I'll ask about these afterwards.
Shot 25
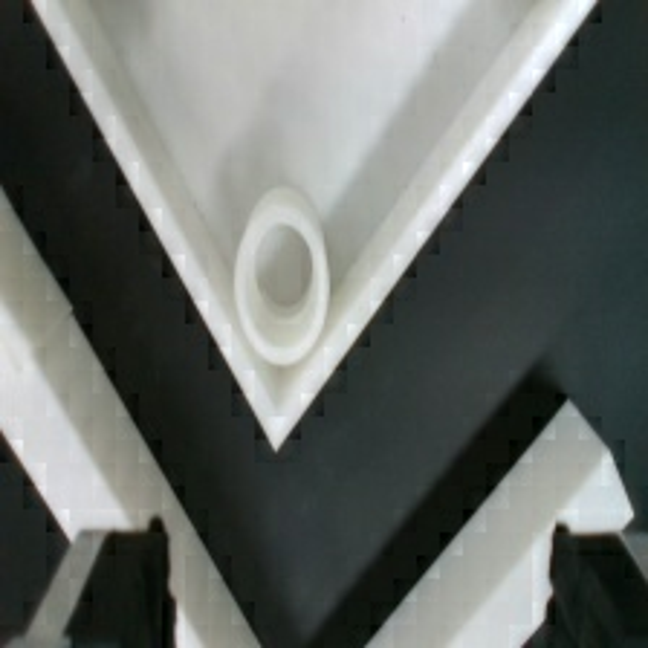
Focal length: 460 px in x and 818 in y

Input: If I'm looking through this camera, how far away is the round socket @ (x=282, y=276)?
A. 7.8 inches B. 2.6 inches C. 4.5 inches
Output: A.
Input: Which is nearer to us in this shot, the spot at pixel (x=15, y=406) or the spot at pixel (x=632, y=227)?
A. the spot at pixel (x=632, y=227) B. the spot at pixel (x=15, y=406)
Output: B.
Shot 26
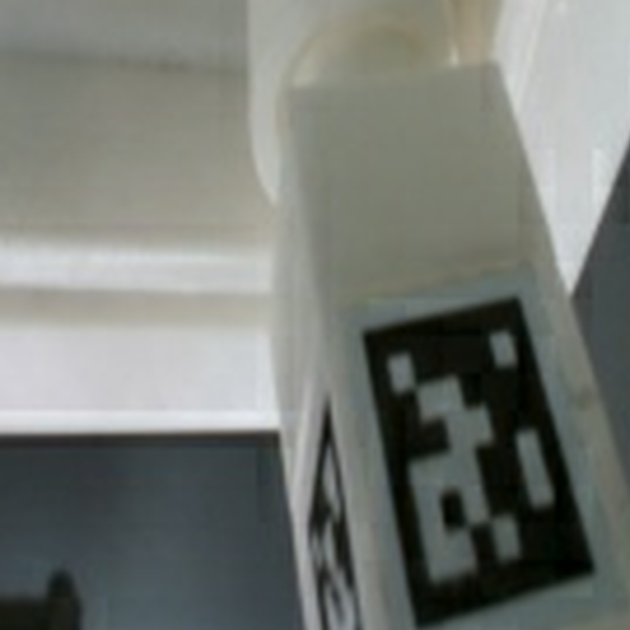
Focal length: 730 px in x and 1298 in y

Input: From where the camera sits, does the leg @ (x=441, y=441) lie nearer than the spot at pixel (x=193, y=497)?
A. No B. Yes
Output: B.
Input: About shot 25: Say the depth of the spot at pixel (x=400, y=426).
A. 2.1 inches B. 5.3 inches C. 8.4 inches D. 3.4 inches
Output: C.
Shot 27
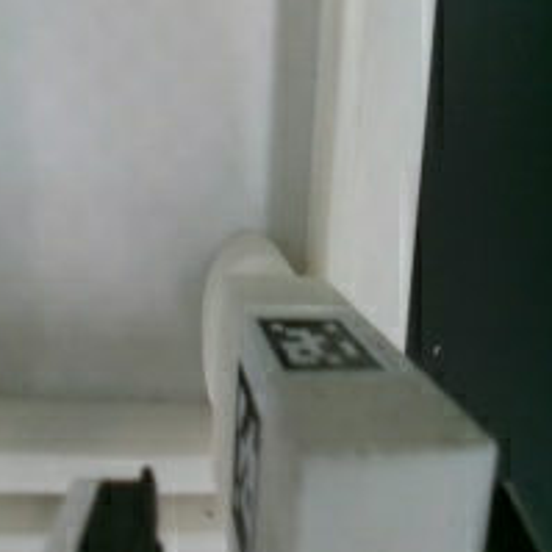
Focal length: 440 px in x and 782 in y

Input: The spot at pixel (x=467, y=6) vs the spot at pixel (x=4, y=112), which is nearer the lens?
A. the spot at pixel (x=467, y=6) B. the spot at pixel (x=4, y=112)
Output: B.
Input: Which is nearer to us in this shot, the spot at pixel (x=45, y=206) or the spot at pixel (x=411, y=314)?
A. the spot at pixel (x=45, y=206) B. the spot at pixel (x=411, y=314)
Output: A.
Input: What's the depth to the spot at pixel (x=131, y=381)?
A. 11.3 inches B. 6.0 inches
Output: B.
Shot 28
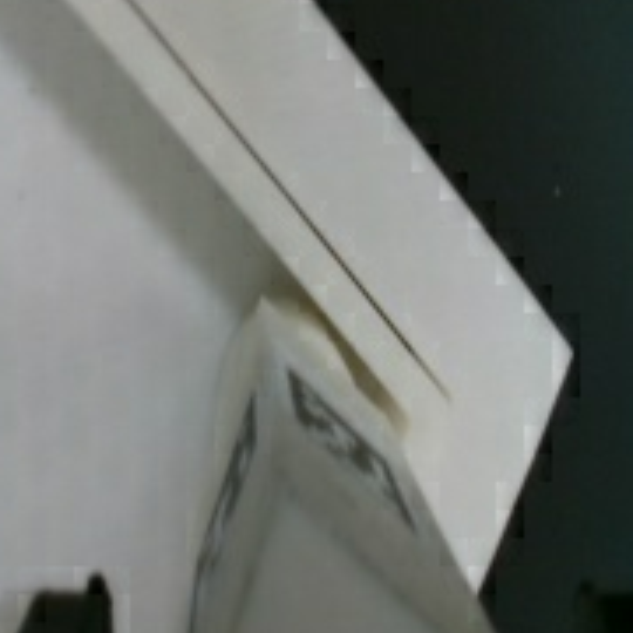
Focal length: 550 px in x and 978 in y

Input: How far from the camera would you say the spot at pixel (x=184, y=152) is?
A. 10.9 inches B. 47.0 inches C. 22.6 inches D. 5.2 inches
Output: D.
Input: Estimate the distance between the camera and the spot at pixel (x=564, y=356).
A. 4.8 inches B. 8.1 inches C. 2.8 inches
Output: A.
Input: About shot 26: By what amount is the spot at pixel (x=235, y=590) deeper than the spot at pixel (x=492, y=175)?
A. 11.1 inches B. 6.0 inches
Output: B.
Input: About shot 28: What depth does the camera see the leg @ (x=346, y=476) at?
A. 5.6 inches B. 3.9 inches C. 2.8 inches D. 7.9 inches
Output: C.
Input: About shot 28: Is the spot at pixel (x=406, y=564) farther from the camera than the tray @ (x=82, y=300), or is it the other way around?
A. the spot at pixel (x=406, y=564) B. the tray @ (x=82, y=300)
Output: B.
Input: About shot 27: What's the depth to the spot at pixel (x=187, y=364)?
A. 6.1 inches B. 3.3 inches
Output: A.
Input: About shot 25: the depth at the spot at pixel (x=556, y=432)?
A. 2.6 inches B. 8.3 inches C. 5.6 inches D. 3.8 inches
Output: B.
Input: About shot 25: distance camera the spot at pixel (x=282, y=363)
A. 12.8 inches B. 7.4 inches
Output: B.
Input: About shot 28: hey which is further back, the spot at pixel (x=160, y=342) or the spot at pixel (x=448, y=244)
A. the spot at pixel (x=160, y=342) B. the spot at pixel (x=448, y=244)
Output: A.
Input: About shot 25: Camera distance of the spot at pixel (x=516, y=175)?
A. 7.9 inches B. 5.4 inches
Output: A.
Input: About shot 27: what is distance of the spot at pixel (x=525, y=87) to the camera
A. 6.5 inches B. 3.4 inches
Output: A.
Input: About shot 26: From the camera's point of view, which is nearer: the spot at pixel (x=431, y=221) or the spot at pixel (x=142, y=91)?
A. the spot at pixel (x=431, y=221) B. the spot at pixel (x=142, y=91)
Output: A.
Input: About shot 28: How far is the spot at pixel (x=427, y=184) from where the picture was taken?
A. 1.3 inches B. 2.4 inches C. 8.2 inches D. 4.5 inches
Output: D.
